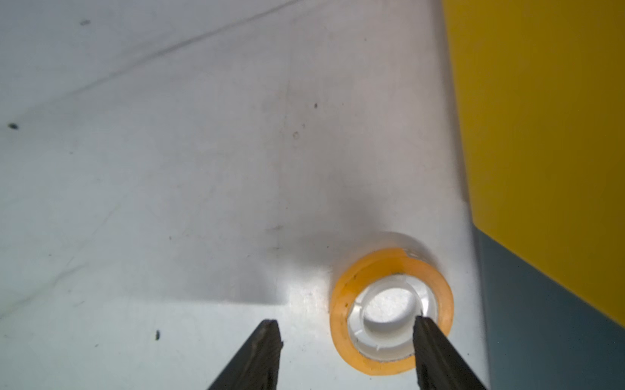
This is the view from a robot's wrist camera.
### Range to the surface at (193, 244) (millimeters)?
102 millimeters

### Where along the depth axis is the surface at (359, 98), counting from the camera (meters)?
0.089 meters

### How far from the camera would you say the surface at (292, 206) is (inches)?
3.9 inches

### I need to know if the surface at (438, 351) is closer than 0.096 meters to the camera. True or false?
True

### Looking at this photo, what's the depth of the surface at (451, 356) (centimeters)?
7.0 centimeters

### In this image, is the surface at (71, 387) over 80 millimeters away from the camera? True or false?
True

